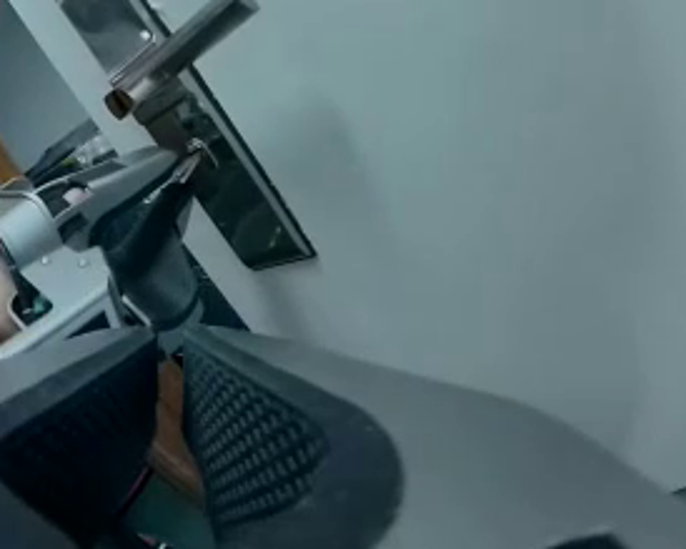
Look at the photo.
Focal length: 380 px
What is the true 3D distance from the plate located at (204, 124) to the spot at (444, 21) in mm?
~184 millimetres
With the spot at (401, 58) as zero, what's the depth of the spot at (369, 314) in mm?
164 millimetres.
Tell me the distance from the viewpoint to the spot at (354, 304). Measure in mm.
Looks like 388 millimetres.
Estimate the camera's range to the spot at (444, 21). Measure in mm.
213 millimetres from the camera.
